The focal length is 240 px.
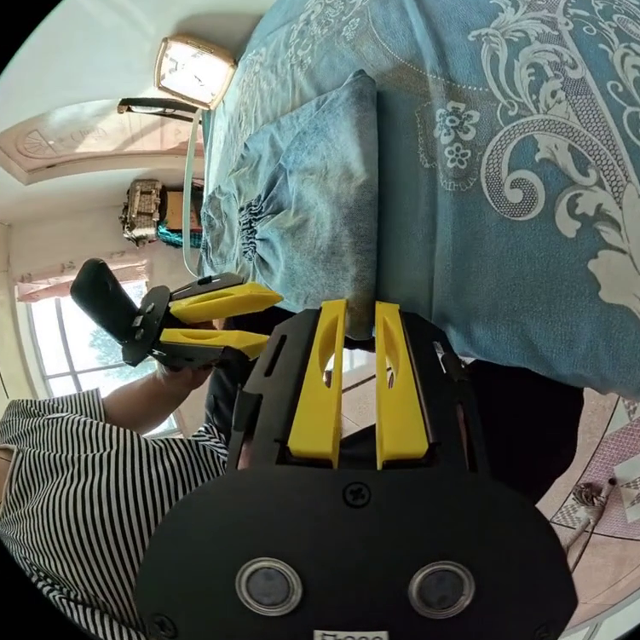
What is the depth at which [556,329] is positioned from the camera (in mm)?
101

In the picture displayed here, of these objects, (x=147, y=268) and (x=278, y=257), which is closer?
(x=278, y=257)

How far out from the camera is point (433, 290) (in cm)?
17.6

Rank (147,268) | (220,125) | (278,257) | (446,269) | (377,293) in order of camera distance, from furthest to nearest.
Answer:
(147,268) > (220,125) > (278,257) > (377,293) > (446,269)

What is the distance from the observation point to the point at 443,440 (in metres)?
0.06

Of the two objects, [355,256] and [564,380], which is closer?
[564,380]

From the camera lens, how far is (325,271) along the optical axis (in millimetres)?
244

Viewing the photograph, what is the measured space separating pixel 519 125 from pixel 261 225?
1.215 ft

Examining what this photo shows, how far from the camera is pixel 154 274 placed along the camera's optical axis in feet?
10.13

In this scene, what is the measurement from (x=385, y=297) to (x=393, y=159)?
0.13 m

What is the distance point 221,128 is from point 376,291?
1.19 m

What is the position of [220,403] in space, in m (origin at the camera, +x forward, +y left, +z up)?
(0.531, 0.241, -0.196)

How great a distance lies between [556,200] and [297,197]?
286mm

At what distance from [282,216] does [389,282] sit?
0.20m

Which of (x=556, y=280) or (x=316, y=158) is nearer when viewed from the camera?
(x=556, y=280)

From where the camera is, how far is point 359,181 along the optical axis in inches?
7.85

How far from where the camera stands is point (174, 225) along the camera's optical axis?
248.4 cm

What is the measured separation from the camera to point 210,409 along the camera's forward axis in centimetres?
53.9

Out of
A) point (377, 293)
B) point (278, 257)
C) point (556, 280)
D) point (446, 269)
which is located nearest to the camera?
point (556, 280)

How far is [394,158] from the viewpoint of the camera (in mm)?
187

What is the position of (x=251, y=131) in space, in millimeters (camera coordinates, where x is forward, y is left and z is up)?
(534, 211, 516)

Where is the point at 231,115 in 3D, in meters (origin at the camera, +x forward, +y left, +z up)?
(0.723, 0.395, 0.806)

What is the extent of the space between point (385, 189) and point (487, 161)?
0.10 metres
